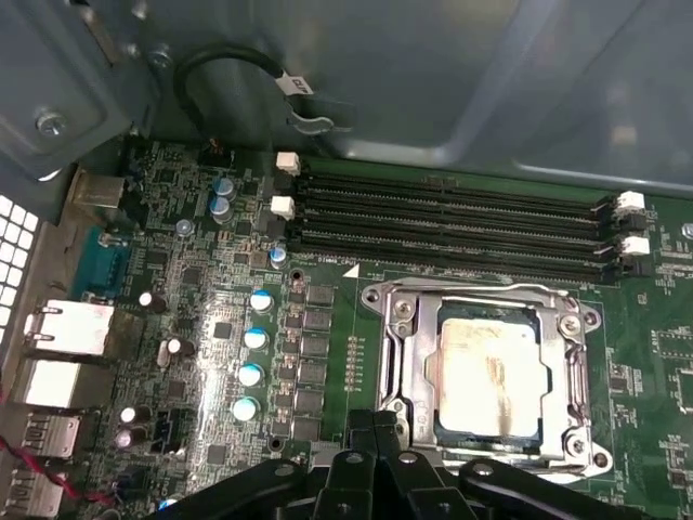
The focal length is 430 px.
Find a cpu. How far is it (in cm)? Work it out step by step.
Location: (483, 367)
Endpoints: (425, 375), (547, 379)
Apparent size = sqrt((547 - 425)^2 + (379 - 375)^2) = 122 px
Actual size: about 4.9 cm
Depth = focal length * actual size / apparent size = 430 * 4.9 / 122 = 17.3 cm
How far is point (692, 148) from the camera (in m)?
0.169
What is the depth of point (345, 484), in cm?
9.9
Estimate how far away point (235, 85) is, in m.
0.157
